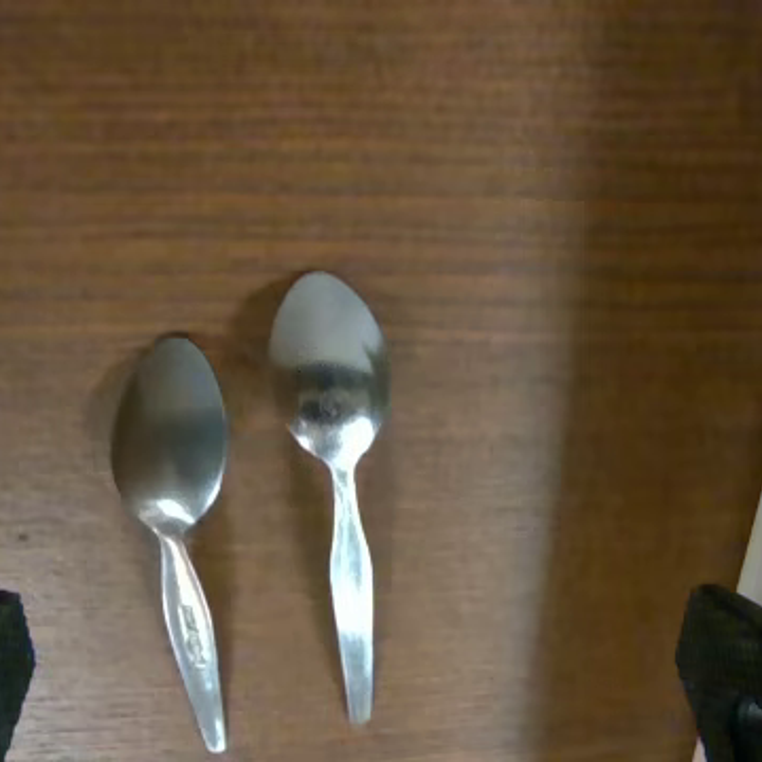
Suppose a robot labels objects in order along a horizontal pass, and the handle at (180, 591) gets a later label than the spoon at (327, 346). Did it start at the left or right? Right.
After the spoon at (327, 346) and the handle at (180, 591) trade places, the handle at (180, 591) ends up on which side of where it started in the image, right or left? Right.
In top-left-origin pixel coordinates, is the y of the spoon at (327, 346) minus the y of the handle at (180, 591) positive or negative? Negative.
